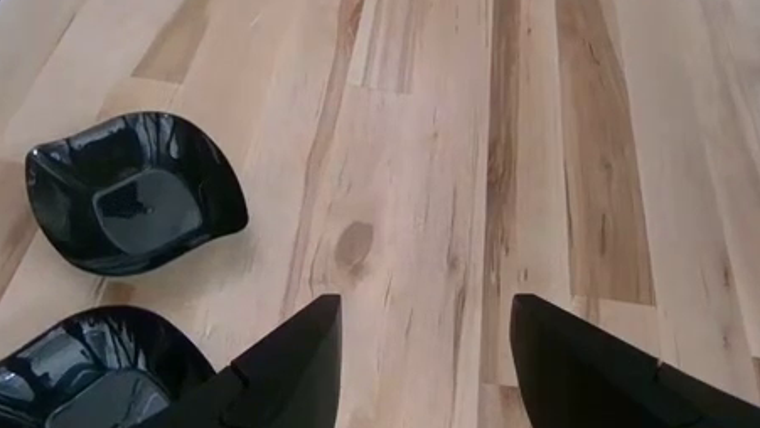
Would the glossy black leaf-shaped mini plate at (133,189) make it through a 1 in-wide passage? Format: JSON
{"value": false}
